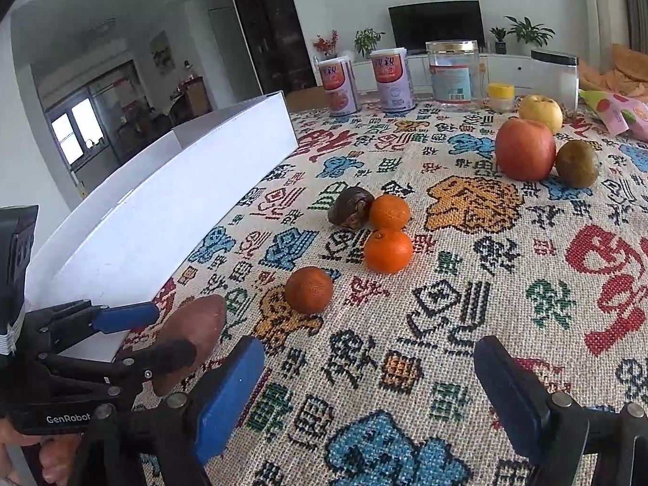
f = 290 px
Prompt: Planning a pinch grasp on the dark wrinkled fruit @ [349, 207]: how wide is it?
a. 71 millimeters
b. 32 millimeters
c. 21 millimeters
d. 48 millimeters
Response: b

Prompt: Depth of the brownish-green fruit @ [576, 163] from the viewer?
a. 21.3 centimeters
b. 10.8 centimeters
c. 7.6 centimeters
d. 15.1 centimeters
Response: a

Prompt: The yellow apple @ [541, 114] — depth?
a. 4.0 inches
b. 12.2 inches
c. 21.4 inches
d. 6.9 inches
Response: b

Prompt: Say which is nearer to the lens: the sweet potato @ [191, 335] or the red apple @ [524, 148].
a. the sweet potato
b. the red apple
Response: a

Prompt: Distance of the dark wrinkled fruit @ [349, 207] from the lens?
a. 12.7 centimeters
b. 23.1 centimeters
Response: b

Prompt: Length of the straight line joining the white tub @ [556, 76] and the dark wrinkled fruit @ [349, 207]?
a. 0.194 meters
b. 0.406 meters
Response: b

